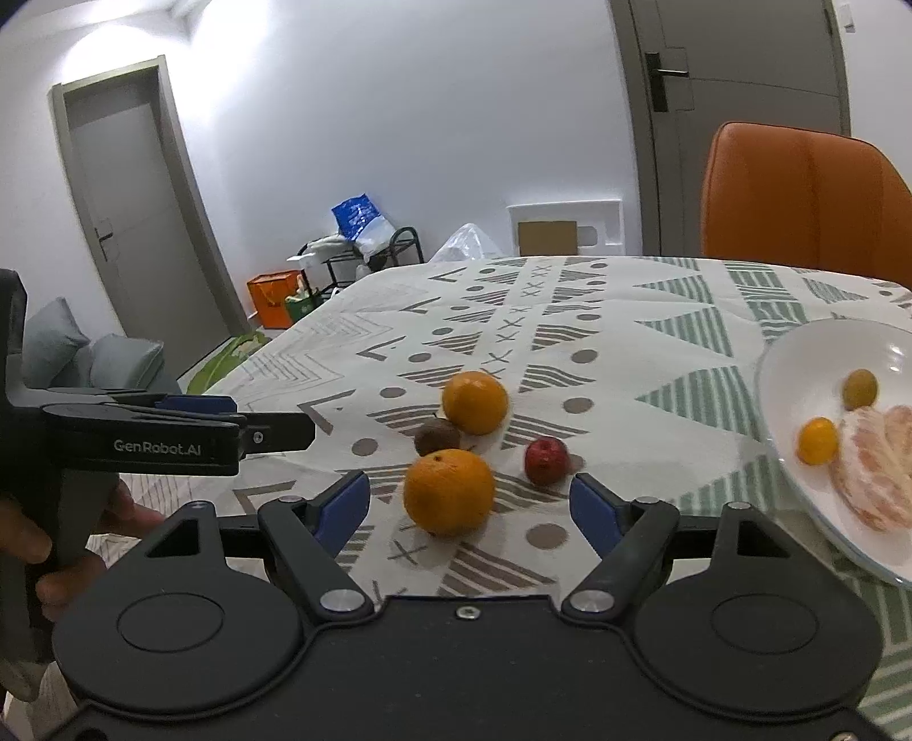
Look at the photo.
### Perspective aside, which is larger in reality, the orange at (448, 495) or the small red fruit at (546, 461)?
orange

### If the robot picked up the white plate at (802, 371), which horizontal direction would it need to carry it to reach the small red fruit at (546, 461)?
left

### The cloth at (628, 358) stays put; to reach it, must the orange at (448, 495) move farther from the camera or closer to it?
farther

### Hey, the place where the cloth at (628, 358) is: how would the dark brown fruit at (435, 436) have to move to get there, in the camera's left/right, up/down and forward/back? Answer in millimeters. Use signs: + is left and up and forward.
(-125, 44, 43)

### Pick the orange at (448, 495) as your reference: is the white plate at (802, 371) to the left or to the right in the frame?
right

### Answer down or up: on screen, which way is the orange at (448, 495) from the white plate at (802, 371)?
down

